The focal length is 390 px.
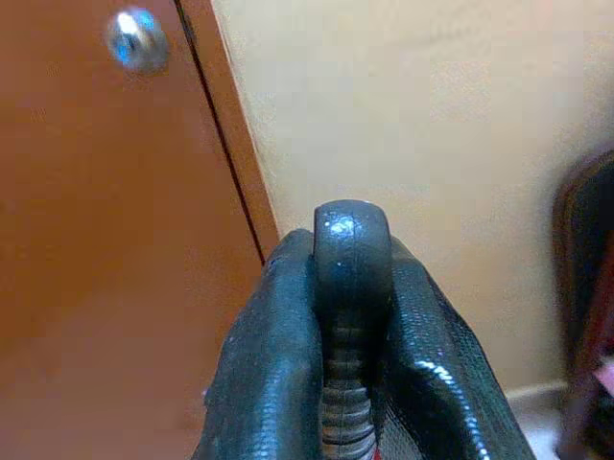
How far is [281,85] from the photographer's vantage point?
1.629 feet

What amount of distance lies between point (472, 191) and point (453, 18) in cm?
23.9

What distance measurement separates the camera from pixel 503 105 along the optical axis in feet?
1.73

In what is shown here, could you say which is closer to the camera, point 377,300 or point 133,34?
point 377,300

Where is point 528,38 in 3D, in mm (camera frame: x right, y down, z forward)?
(276, -235, 488)

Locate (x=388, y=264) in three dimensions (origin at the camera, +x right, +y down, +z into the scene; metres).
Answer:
(0.014, 0.007, 0.067)

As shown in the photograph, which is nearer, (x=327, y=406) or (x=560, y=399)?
(x=327, y=406)

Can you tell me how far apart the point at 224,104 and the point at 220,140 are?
0.05 meters

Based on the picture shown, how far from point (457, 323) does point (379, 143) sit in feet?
1.63

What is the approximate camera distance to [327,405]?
7.5 centimetres

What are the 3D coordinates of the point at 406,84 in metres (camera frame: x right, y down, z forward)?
(0.126, -0.182, 0.503)

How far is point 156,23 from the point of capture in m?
0.45

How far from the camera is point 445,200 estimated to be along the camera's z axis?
586 mm

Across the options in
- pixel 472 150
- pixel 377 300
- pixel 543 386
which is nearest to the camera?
pixel 377 300

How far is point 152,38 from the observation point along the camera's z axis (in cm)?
44.0

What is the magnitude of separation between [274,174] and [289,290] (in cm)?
49.8

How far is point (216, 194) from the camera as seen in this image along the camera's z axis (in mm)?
561

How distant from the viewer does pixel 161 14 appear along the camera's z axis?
44.5 centimetres

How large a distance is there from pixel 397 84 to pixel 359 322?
0.49 meters

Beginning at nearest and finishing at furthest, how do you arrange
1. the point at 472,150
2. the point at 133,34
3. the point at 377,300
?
the point at 377,300 → the point at 133,34 → the point at 472,150

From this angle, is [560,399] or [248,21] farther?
[560,399]

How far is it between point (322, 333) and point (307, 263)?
0.01 metres

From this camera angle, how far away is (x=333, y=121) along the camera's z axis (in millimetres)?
520
